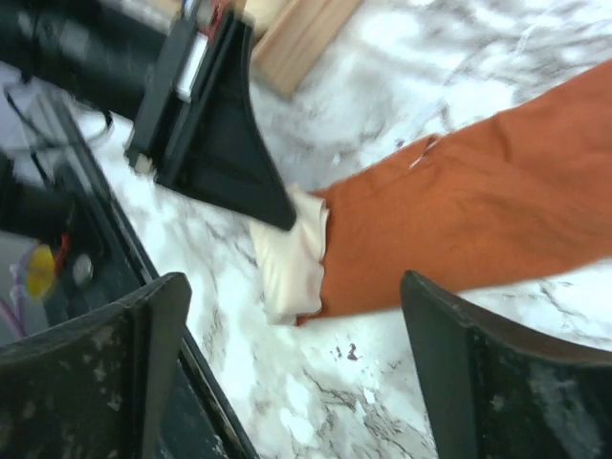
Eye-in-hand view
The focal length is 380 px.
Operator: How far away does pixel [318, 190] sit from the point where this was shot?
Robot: about 27.0 centimeters
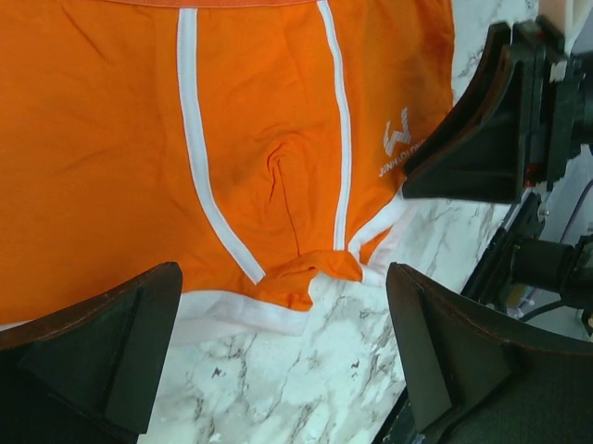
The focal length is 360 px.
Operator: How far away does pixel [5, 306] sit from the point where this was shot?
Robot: about 15.0 centimeters
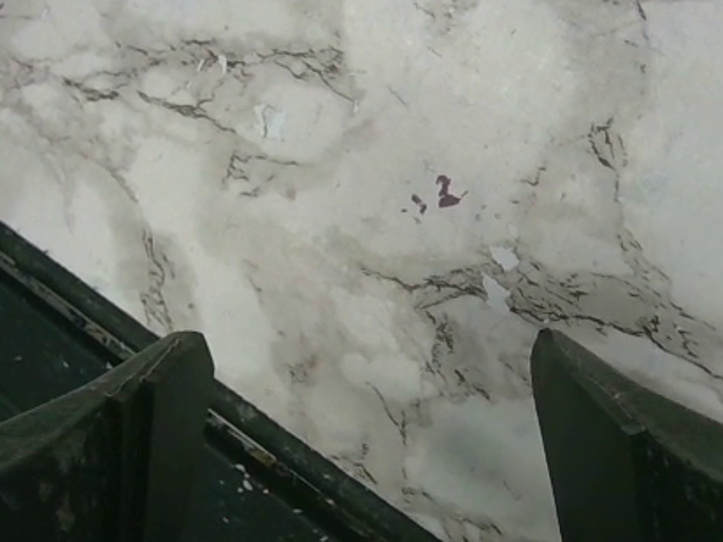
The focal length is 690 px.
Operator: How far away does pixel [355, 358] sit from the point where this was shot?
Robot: about 21.6 centimeters
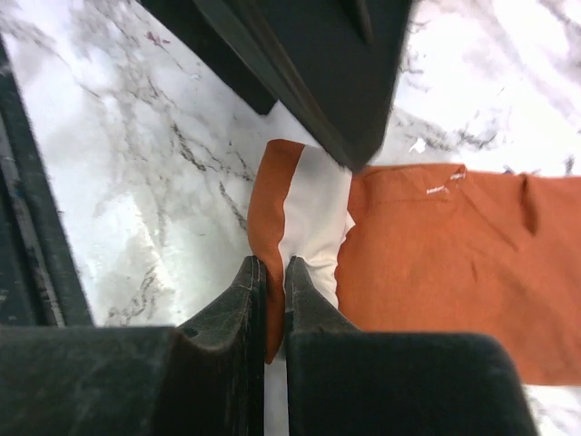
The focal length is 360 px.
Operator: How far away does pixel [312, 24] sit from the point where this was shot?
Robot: about 7.5 centimeters
